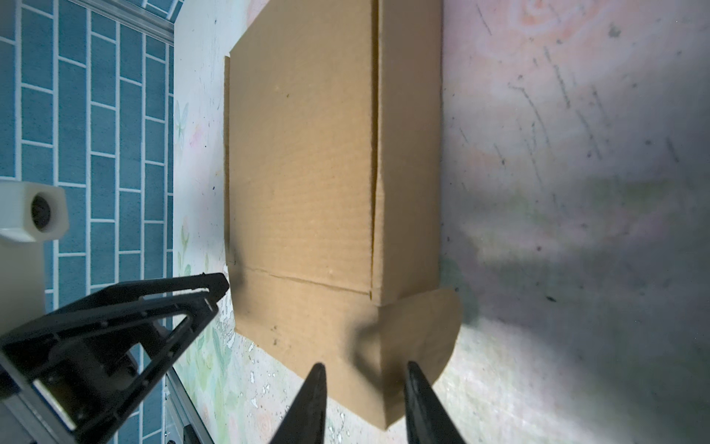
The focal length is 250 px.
Operator: Approach-axis distance from fingertips to the cardboard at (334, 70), please. Give it in cm. Reply in plain English.
Robot: The cardboard lies ahead of the gripper tips, along the gripper axis, by 6.1 cm.
Operator: In this camera frame, is the cardboard above or below where the gripper is pointing, i.e. should it move up or down? Reply in plain English.
Robot: In the camera picture, the jaws need to travel toward the cardboard by going up.
Operator: Give me the side offset to the cardboard, measured from the fingertips. Give it in cm. Reply in plain English.
Robot: The lateral offset of the cardboard from the gripper fingertips is 1.0 cm to the left.
